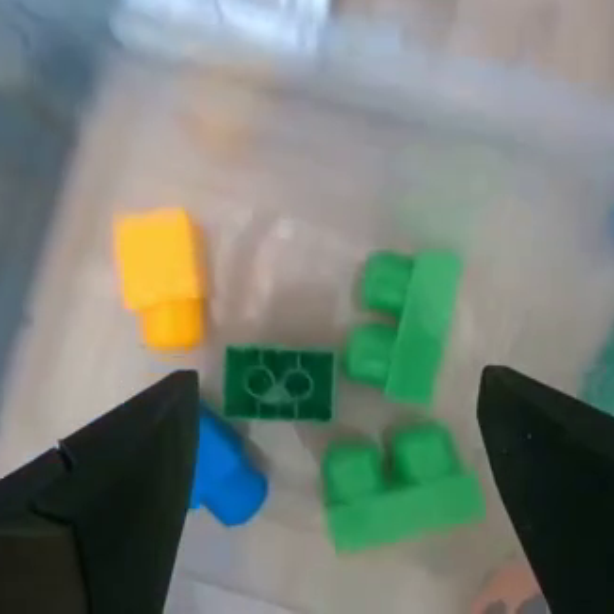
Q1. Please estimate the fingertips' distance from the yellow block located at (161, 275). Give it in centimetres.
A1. 16

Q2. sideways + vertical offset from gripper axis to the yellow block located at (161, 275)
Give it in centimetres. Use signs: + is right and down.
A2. [-6, 3]

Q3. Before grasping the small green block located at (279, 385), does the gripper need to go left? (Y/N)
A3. Y.

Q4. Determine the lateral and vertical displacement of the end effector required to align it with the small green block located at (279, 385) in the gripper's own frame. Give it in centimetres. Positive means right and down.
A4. [-1, 7]

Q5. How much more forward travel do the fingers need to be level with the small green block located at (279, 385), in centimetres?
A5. 12

